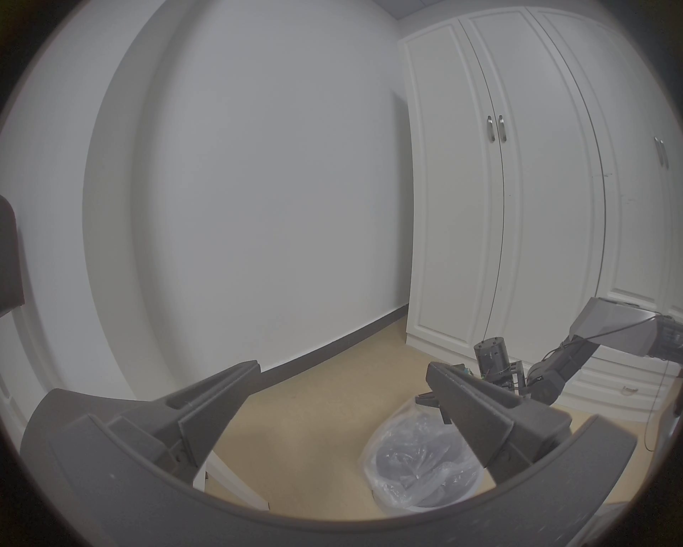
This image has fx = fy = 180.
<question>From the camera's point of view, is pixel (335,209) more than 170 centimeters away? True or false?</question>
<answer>False</answer>
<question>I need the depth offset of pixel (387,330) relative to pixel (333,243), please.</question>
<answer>Approximately 34.6 centimeters</answer>
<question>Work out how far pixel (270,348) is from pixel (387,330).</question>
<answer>Approximately 75.1 centimeters</answer>
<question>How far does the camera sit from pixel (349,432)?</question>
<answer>Approximately 50.9 centimeters</answer>
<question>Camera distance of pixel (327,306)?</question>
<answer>Approximately 84.3 centimeters</answer>
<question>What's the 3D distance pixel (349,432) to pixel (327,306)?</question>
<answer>Approximately 52.1 centimeters</answer>
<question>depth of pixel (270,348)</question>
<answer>Approximately 68.9 centimeters</answer>
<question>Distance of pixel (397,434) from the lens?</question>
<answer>Approximately 31.3 centimeters</answer>
